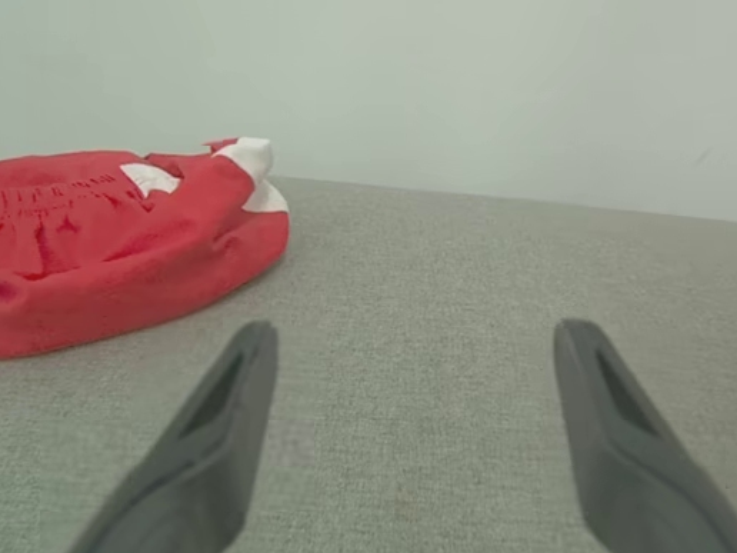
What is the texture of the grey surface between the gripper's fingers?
Finely speckled, like woven fabric
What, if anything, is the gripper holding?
The gripper is not holding anything.
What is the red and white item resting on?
It is resting on the grey surface.
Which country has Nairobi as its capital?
Kenya
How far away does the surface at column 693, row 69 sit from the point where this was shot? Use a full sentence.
The z-distance from the camera to the surface at column 693, row 69 is 59.3 centimeters.
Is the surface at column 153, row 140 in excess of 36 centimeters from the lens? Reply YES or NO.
YES
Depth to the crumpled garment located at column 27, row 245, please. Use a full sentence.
Seen from the camera, the crumpled garment located at column 27, row 245 lies at a depth of 30.0 centimeters.
